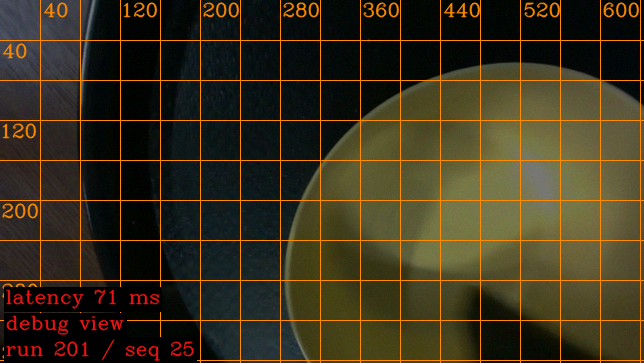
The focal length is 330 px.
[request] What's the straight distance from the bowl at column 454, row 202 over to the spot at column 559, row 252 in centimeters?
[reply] 4.5
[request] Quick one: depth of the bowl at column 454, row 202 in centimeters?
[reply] 13.2
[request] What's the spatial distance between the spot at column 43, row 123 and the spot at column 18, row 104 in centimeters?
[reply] 1.2
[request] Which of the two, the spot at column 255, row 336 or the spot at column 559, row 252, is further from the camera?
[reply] spot at column 255, row 336
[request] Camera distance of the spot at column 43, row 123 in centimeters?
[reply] 14.0
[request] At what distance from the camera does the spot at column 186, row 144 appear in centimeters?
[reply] 13.6
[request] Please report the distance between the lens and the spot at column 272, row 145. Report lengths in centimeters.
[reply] 13.7
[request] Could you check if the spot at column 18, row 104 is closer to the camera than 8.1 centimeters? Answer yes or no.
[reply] no
